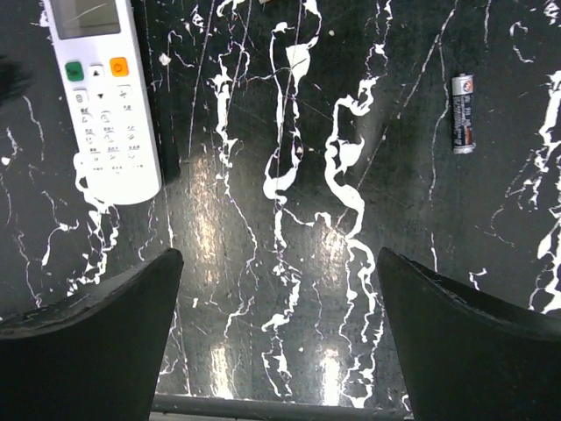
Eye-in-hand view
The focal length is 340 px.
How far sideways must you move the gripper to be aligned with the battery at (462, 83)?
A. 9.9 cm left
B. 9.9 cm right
B
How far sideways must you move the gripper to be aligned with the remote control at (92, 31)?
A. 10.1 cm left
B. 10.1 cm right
A
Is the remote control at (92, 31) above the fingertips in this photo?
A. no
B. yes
B
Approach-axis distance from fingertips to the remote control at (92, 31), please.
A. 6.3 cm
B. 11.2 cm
B
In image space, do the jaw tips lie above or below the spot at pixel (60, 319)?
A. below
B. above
B
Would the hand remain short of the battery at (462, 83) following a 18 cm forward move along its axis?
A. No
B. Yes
A
